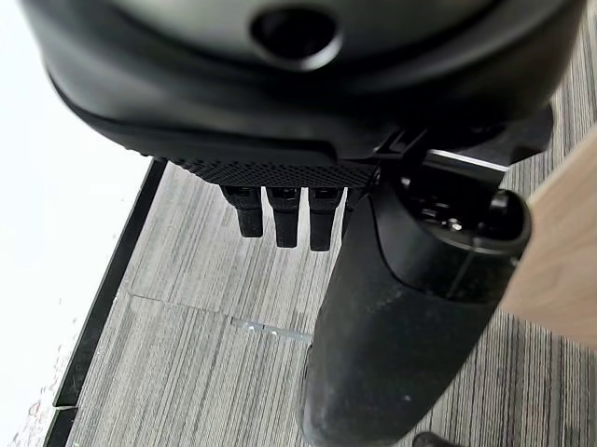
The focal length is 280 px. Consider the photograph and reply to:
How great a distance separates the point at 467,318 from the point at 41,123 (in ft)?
2.500

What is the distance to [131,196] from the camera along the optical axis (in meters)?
0.728

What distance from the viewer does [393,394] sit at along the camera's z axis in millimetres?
72

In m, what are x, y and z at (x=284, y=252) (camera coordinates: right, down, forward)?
(-0.061, 0.041, 0.612)

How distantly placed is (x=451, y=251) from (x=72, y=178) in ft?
2.526

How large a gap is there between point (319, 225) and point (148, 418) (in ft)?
2.149

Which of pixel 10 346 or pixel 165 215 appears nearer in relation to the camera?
pixel 10 346

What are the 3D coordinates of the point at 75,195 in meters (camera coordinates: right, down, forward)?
(-0.505, -0.083, 0.604)

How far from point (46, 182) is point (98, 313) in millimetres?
308

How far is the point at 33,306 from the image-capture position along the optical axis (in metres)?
0.548

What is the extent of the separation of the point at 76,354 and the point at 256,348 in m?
0.419

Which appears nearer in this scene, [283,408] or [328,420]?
[328,420]

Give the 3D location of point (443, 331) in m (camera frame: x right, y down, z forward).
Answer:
(0.029, 0.022, 0.062)

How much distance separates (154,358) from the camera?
61.5 centimetres

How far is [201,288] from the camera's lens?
0.637m

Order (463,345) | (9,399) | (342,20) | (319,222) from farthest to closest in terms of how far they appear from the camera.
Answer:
(9,399) → (319,222) → (463,345) → (342,20)

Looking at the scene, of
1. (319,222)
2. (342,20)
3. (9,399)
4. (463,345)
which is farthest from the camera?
(9,399)

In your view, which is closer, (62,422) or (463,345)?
(463,345)

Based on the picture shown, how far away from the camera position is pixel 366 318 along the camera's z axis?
0.220 feet

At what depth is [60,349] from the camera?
23.69 inches

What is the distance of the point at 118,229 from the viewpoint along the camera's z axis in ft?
2.302

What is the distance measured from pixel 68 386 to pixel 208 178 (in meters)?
0.804

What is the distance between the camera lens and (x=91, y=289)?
654 mm
